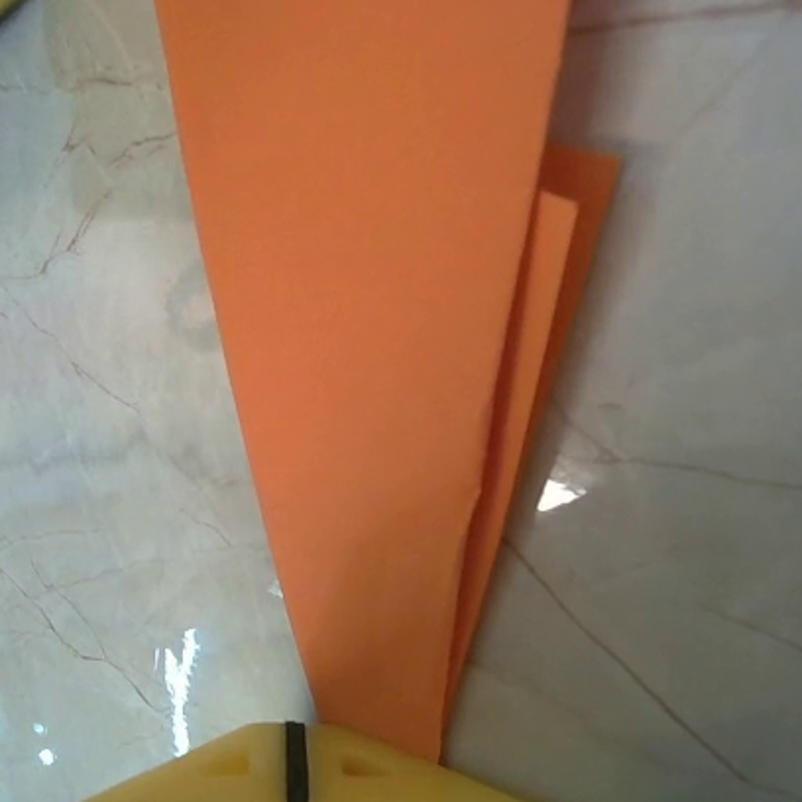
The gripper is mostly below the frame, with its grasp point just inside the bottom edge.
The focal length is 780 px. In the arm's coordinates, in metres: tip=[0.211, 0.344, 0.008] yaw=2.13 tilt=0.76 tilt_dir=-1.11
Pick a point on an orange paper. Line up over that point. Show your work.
Orange paper: at (362, 138)
Going straight down, the gripper lands at: (318, 753)
Offset right in the picture ≈ 0.008 m
Offset up in the picture ≈ 0.069 m
Picture right, in the arm's axes = (cos(yaw), sin(yaw)) = (cos(2.13), sin(2.13)) = (-0.531, 0.848)
Picture up, in the arm's axes = (-sin(yaw), cos(yaw)) = (-0.848, -0.531)
Move = offset right × picture right + offset up × picture up = 0.008 × (-0.531, 0.848) + 0.069 × (-0.848, -0.531) = (-0.063, -0.030) m
New position = tip + move = (0.211, 0.344) + (-0.063, -0.030) = (0.148, 0.314) m
Distance to move = √((-0.063)² + (-0.030)²) = 0.070 m
Lined up to begin with (within 0.02 m)? 0.070 ≥ 0.02, so no
